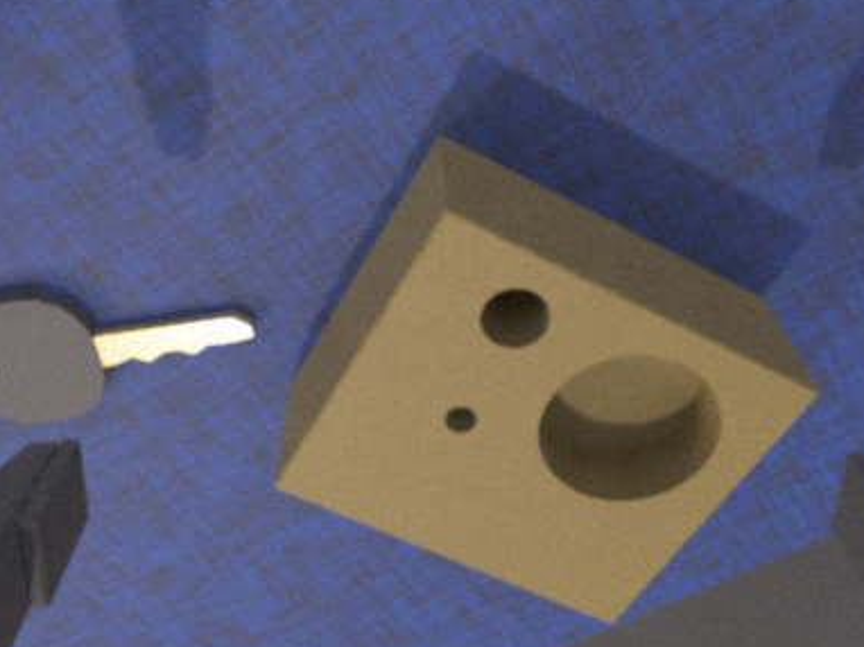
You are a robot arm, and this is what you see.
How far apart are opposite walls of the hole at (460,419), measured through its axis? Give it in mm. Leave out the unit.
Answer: 5
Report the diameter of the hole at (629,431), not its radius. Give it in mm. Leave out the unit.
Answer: 30
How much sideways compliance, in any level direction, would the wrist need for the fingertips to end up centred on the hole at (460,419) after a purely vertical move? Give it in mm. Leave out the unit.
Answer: 10
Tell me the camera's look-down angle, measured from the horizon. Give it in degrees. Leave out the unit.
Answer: 58
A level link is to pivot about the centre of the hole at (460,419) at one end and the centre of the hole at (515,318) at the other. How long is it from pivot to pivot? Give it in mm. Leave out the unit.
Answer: 21
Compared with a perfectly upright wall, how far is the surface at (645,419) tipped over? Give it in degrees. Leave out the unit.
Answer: 90
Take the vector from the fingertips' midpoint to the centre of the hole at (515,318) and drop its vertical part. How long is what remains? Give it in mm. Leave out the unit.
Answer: 14
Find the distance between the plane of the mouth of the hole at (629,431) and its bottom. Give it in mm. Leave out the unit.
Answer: 13
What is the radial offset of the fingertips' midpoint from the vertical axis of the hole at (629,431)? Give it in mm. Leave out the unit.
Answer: 32
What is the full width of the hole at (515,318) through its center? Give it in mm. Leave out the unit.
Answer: 11
